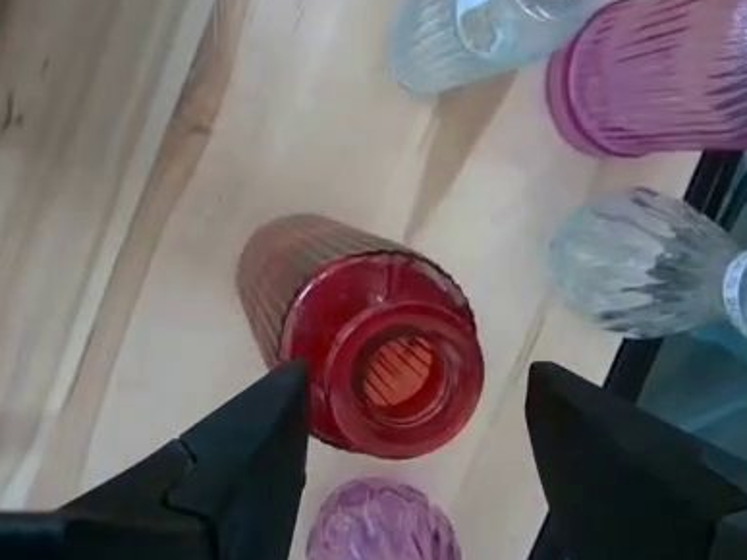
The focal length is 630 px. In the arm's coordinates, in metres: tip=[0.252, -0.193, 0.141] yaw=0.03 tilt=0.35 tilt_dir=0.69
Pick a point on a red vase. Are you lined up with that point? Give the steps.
Red vase: pixel (356, 308)
Spot straight below the gripper: (385, 354)
Error right in the image ≈ -0.006 m
Error up in the image ≈ 0.010 m
Image right, in the arm's axes = (cos(yaw), sin(yaw)) = (cos(0.03), sin(0.03)) = (1.000, 0.030)
Image up, in the arm's axes = (-sin(yaw), cos(yaw)) = (-0.030, 1.000)
Move = error right × image right + error up × image up = -0.006 × (1.000, 0.030) + 0.010 × (-0.030, 1.000) = (-0.006, 0.010) m
Target = tip + move = (0.252, -0.193) + (-0.006, 0.010) = (0.246, -0.183) m
Length of the move = √((-0.006)² + 0.010²) = 0.012 m
Lined up (within 0.02 m)? 0.012 < 0.02, so yes
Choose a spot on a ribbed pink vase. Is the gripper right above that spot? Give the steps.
Ribbed pink vase: pixel (381, 543)
Spot straight below the gripper: (385, 354)
Error right in the image ≈ 0.024 m
Error up in the image ≈ -0.095 m
Image right, in the arm's axes = (cos(yaw), sin(yaw)) = (cos(0.03), sin(0.03)) = (1.000, 0.030)
Image up, in the arm's axes = (-sin(yaw), cos(yaw)) = (-0.030, 1.000)
Move = error right × image right + error up × image up = 0.024 × (1.000, 0.030) + (-0.095) × (-0.030, 1.000) = (0.027, -0.094) m
Target = tip + move = (0.252, -0.193) + (0.027, -0.094) = (0.279, -0.287) m
Length of the move = √(0.027² + (-0.094)²) = 0.098 m
Lined up (within 0.02 m)? 0.098 ≥ 0.02, so no
